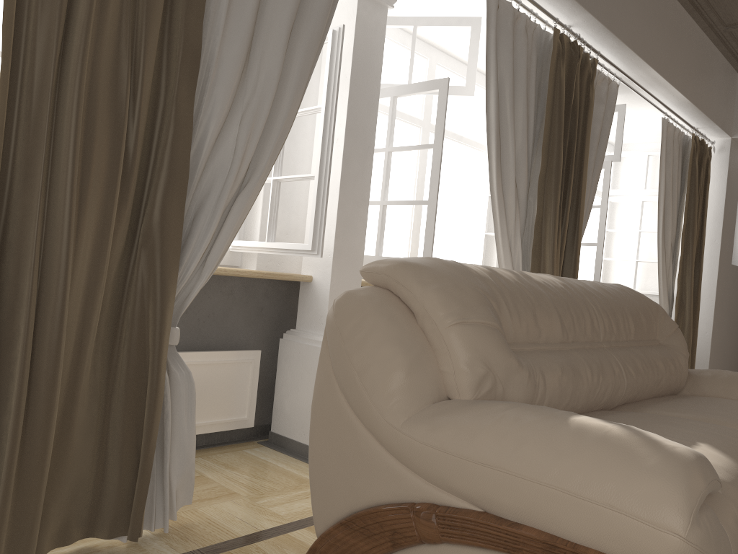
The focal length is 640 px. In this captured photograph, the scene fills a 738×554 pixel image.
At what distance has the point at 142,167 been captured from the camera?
1.80 meters

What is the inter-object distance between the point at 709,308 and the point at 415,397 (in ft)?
15.9

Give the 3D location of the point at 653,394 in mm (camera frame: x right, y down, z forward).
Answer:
(1109, 459, 2492)

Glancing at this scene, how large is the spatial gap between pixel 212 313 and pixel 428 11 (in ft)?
6.65

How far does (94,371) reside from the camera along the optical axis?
1.73 meters

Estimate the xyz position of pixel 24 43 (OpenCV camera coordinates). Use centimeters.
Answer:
(-82, -55, 151)

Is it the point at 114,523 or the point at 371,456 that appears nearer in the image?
the point at 371,456

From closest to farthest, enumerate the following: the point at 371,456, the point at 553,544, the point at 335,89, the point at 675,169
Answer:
the point at 553,544
the point at 371,456
the point at 335,89
the point at 675,169

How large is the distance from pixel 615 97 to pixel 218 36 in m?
2.95

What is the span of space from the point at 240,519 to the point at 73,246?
1.04 m

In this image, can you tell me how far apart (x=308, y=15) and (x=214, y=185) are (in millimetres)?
706

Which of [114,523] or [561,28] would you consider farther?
[561,28]

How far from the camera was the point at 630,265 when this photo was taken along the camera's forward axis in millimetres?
5974

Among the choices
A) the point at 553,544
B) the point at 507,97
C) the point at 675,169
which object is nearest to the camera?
the point at 553,544

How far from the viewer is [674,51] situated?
14.1 feet

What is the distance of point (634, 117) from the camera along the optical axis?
5.14m

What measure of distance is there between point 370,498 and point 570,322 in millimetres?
931

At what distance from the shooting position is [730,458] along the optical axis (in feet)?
5.20

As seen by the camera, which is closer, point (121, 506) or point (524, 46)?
point (121, 506)

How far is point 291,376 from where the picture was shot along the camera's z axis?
2.91 meters

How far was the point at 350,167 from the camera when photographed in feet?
9.46

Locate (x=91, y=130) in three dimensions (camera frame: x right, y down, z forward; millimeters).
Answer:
(-689, -363, 1589)

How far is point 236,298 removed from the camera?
9.57ft
